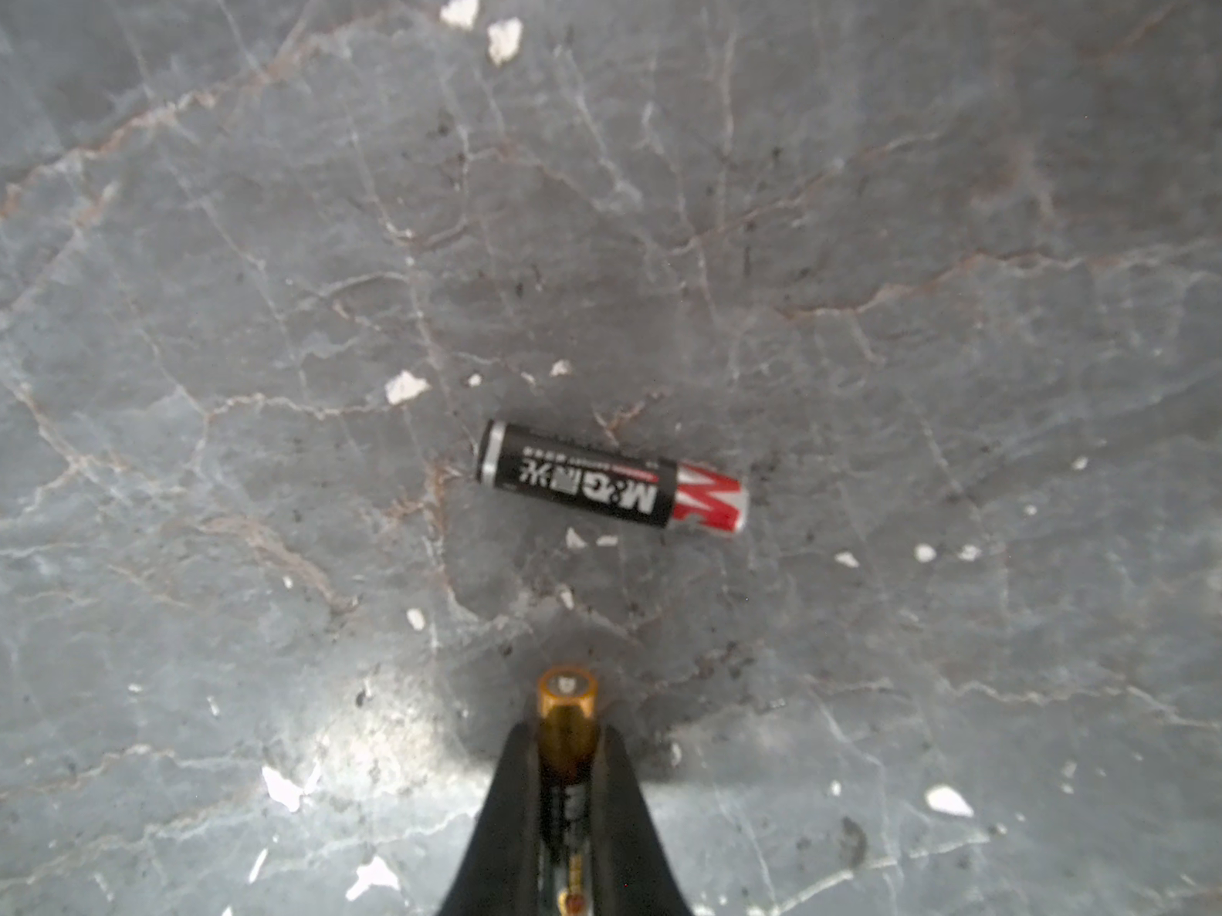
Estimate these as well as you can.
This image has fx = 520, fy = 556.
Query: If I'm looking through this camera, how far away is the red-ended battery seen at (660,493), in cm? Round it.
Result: 8 centimetres
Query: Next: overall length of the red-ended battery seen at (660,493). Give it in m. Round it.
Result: 0.04 metres
